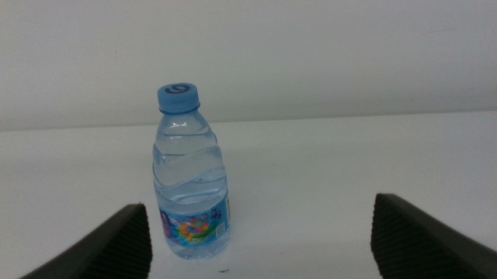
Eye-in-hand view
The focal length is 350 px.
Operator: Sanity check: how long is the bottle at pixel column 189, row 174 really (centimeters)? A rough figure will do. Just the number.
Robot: 16
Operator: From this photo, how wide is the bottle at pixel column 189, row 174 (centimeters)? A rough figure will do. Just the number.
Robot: 6
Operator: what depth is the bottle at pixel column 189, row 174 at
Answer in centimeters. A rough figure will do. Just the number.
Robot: 29
